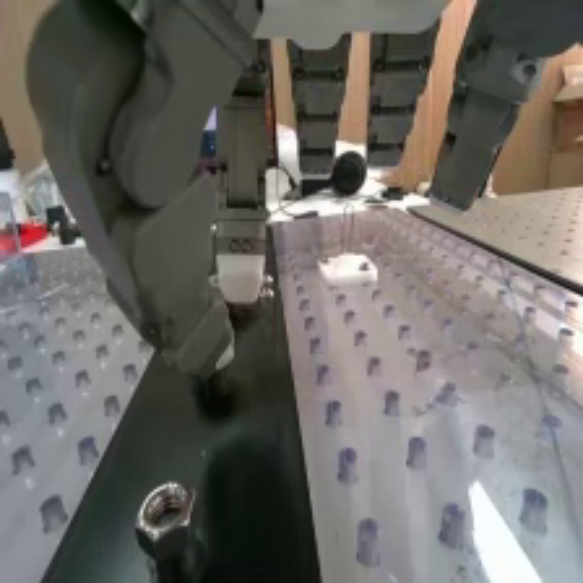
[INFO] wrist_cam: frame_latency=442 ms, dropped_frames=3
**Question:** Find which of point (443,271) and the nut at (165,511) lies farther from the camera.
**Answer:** Point (443,271).

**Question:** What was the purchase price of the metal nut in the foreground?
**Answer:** The purchase price of the nut cannot be determined from the photo.

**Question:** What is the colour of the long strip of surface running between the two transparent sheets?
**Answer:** The strip between the two transparent sheets is black.

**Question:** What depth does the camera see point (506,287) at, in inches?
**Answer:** About 9.0in.

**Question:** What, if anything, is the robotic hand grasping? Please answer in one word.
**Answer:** Nothing

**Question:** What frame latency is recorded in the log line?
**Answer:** The recorded frame latency is 442 ms.

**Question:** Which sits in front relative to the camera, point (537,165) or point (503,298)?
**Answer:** Point (503,298).

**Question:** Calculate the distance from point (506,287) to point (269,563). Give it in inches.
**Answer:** About 8.2in.

